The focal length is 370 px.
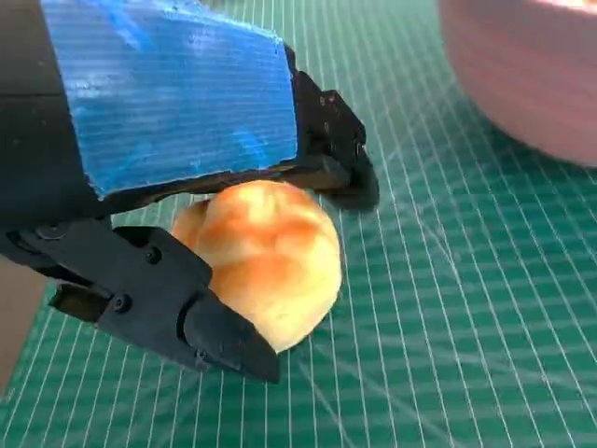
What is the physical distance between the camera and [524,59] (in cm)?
12.4

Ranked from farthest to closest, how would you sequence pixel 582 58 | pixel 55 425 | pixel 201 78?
pixel 55 425 → pixel 582 58 → pixel 201 78

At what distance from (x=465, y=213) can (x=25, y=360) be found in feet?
0.744

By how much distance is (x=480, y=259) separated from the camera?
0.537 feet

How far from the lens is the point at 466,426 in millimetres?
128

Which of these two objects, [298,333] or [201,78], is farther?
[298,333]

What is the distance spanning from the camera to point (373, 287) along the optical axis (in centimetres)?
16.6

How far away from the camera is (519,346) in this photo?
14.0 centimetres

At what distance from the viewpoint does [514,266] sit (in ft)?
0.522

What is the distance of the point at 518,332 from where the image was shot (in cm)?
14.3

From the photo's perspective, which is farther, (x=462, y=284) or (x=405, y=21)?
(x=405, y=21)

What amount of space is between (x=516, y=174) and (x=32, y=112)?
0.203 metres

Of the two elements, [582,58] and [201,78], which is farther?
[582,58]

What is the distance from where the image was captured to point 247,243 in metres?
0.126

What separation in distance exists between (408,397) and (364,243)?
71 millimetres

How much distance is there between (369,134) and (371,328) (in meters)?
0.121

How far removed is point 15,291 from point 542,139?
0.901 feet

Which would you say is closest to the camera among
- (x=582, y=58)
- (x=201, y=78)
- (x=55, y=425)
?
(x=201, y=78)

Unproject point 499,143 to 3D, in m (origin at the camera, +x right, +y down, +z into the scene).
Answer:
(0.112, -0.046, 0.201)

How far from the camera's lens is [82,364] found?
170mm

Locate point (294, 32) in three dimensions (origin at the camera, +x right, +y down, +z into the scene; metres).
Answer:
(-0.003, -0.169, 0.317)

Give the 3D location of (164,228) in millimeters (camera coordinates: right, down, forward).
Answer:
(-76, 1, 210)

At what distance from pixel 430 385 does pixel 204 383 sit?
0.300 ft
